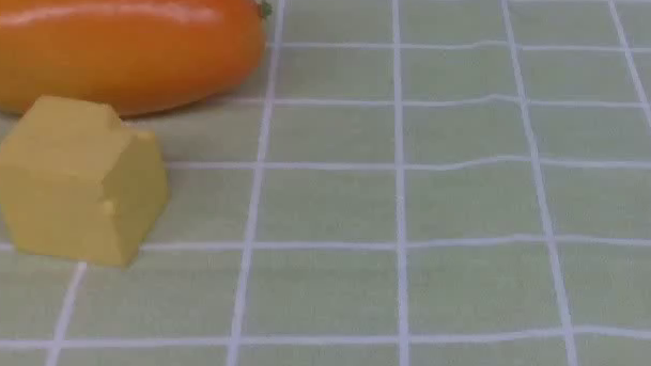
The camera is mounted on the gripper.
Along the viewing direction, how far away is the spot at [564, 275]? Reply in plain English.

About 11.4 inches from the camera.

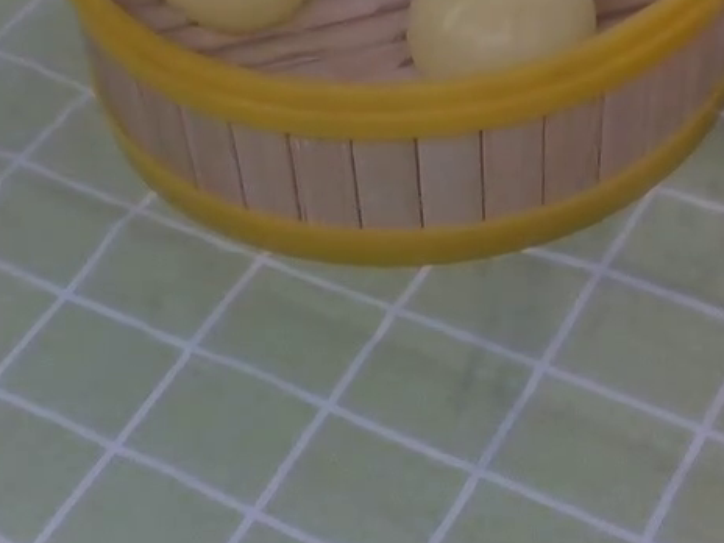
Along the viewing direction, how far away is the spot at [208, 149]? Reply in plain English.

About 16.5 inches from the camera.

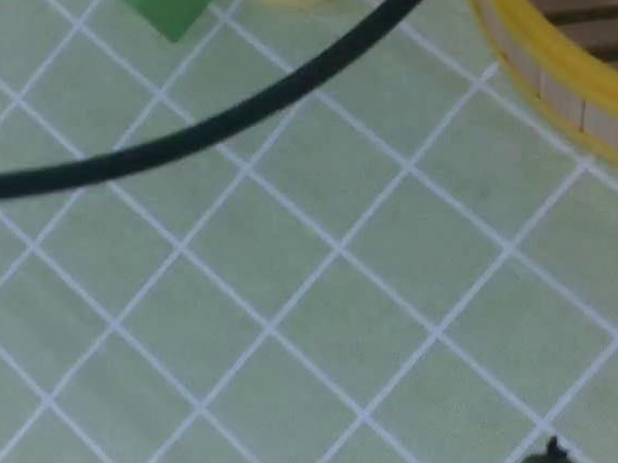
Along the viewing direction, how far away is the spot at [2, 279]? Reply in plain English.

About 15.4 inches from the camera.

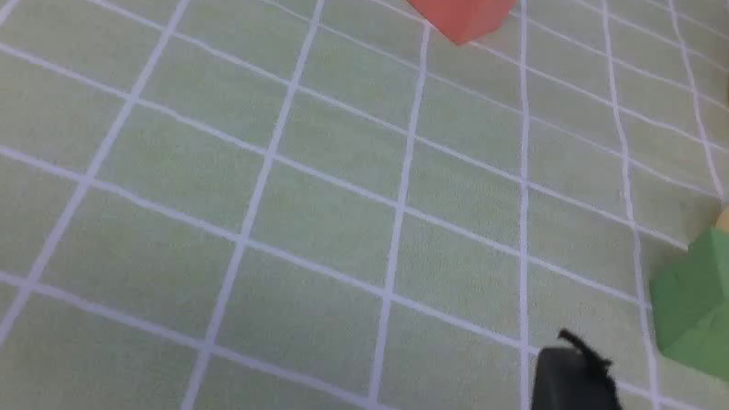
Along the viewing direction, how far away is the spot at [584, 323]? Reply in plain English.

About 11.3 inches from the camera.

